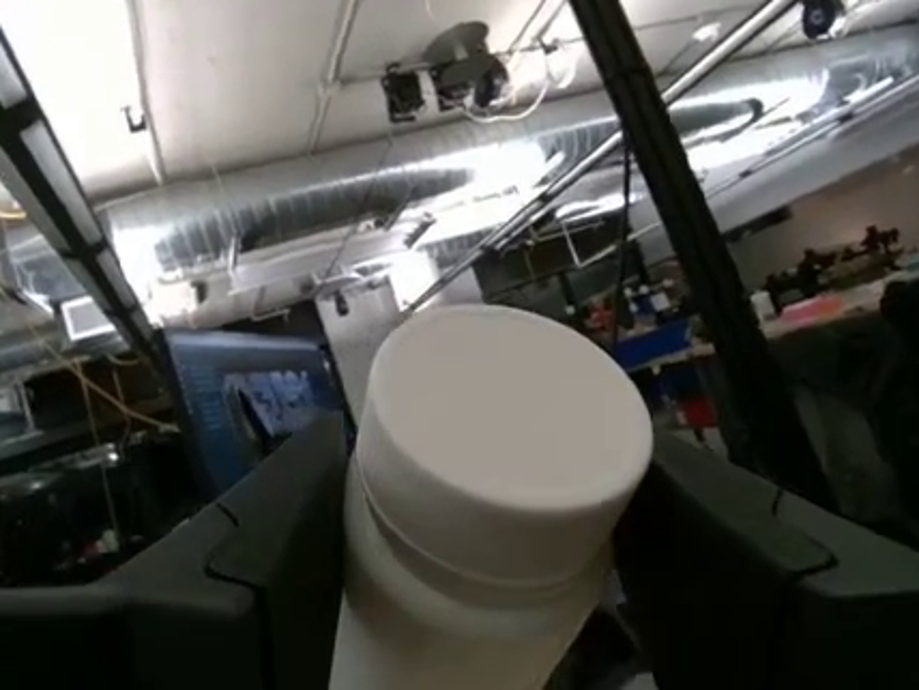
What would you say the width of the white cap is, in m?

About 0.034 m.

